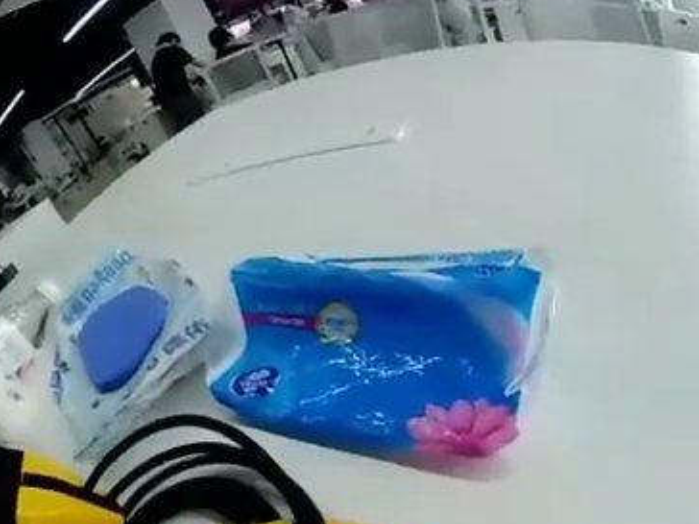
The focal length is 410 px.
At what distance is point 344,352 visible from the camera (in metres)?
0.17

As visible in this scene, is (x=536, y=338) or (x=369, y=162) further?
(x=369, y=162)

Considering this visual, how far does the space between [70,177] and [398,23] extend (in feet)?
15.45

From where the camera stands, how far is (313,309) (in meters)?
0.18

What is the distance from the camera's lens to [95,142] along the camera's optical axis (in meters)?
4.36

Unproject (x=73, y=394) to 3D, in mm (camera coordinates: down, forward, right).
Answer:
(80, 210, -180)

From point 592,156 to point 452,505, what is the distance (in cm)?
26.8

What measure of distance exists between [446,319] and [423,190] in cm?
15.0

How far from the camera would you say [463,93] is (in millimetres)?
465

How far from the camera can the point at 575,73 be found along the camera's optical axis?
17.92 inches

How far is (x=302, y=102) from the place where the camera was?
694 mm

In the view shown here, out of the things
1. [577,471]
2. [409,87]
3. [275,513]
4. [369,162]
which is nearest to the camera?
[577,471]

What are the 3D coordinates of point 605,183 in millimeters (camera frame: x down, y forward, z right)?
(-61, 230, 171)

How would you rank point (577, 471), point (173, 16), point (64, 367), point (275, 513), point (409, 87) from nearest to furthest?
1. point (577, 471)
2. point (275, 513)
3. point (64, 367)
4. point (409, 87)
5. point (173, 16)

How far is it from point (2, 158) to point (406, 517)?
19.299 ft

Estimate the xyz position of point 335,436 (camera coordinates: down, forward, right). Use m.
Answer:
(0.064, 0.140, -0.005)

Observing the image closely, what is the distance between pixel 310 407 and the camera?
15.0 centimetres

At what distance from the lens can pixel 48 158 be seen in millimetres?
4127

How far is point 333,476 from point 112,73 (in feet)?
18.14

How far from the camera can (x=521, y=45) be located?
702mm

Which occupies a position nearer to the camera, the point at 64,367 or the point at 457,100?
the point at 64,367

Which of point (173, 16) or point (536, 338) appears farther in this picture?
point (173, 16)

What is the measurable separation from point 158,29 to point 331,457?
5351 mm
